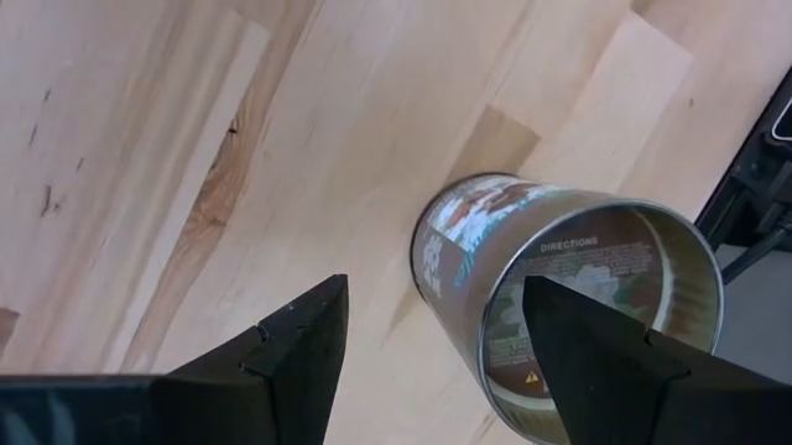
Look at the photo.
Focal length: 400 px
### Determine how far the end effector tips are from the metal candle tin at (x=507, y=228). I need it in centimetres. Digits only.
2.9

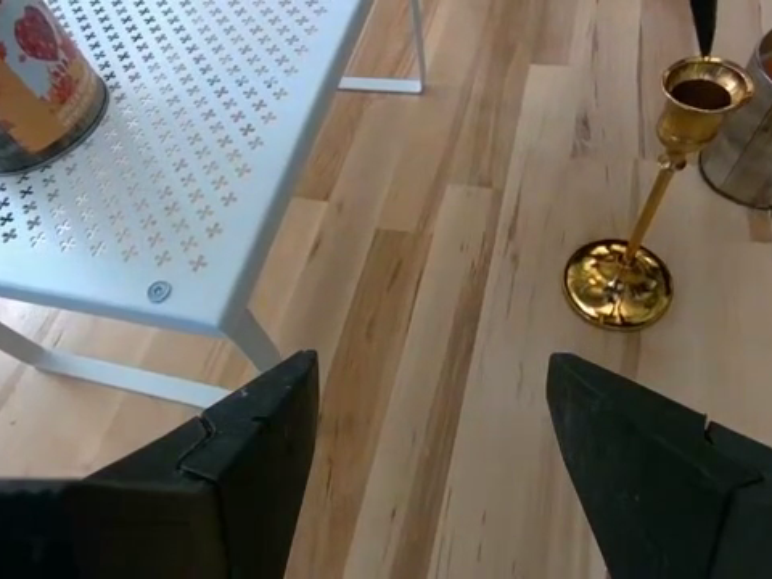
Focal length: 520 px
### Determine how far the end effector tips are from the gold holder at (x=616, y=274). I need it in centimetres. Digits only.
25.9

